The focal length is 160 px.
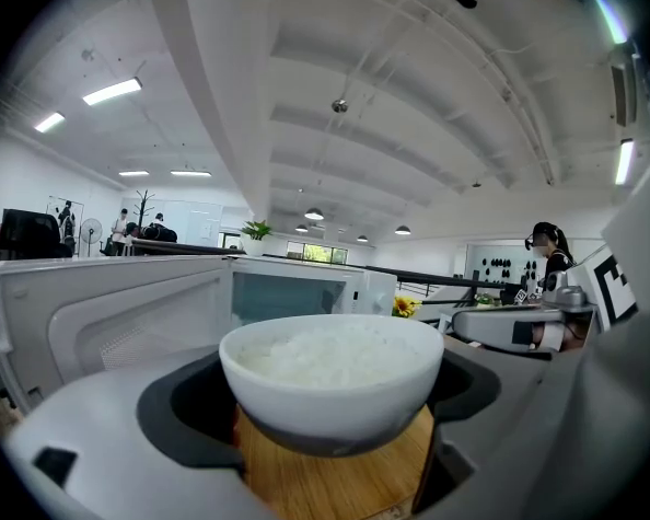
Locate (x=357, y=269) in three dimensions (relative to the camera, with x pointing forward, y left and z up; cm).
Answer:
(43.5, -8.6, -2.6)

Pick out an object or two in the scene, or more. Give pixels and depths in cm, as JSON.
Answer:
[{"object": "microwave", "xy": [291, 295], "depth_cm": 62.8}]

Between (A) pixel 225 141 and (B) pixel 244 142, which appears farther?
(B) pixel 244 142

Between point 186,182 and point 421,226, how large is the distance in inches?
291.01

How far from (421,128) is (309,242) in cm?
471.8

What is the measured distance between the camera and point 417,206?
5106 mm

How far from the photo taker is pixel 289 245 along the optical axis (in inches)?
234.78

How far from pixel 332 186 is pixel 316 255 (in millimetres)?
2484

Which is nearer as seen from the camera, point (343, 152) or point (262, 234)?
point (262, 234)

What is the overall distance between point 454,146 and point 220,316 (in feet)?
14.257

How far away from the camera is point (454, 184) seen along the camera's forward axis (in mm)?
3723

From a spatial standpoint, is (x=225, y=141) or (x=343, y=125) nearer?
(x=225, y=141)

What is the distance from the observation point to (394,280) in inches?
16.95

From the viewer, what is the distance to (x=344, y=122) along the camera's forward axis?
260.7 cm

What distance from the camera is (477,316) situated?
0.408 ft

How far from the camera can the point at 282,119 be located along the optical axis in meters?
2.569

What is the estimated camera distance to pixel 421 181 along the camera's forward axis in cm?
392.6

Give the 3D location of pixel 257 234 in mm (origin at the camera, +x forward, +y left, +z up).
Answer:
(430, 183, 69)
